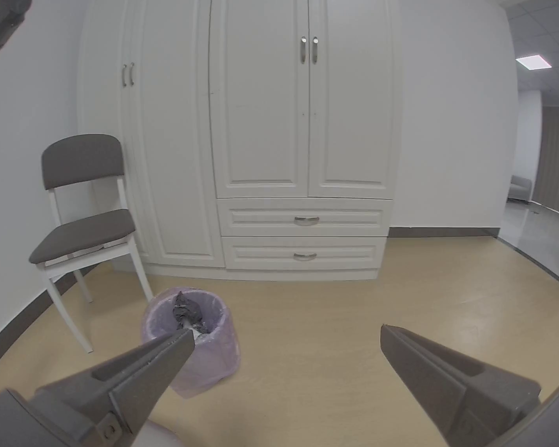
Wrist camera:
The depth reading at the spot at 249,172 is 83 cm.
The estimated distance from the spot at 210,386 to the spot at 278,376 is 22 cm.
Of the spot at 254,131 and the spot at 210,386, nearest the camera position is the spot at 210,386.
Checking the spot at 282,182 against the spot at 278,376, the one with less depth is the spot at 278,376.
